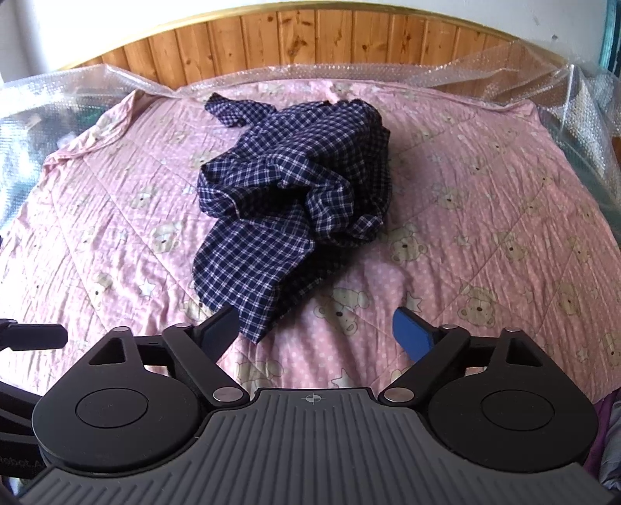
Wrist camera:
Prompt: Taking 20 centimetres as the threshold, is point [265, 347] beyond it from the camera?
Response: Yes.

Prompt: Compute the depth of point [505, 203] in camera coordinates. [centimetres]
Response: 39.5 centimetres.

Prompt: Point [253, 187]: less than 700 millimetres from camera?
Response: Yes.

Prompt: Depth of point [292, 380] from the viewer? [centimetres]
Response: 25.6 centimetres.

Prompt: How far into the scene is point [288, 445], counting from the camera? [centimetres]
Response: 4.3 centimetres.

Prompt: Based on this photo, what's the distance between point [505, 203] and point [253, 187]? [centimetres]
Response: 39.2 centimetres.

